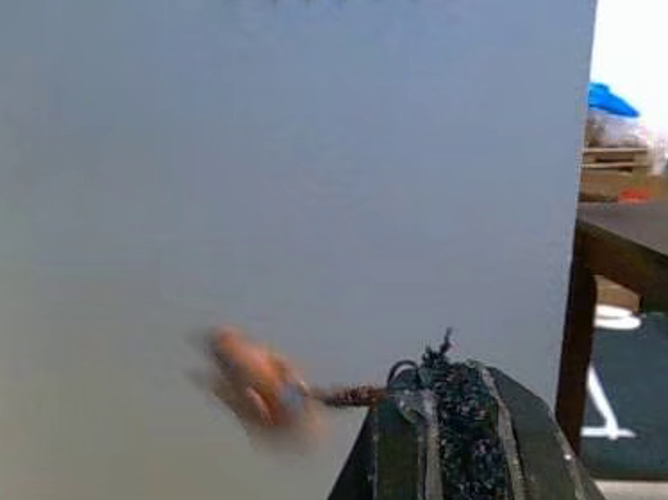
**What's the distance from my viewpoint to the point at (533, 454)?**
Roughly 7.9cm from the viewpoint.

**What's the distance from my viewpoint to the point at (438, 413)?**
Roughly 8.2cm from the viewpoint.

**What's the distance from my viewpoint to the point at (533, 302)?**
Roughly 88.8cm from the viewpoint.

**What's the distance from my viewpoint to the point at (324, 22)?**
Roughly 80.6cm from the viewpoint.

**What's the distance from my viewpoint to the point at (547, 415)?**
Roughly 8.4cm from the viewpoint.

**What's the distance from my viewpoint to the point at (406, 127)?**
Roughly 83.1cm from the viewpoint.

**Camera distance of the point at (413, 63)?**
Maybe 81.0cm.

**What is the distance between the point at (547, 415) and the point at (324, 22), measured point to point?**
Looks like 77.0cm.

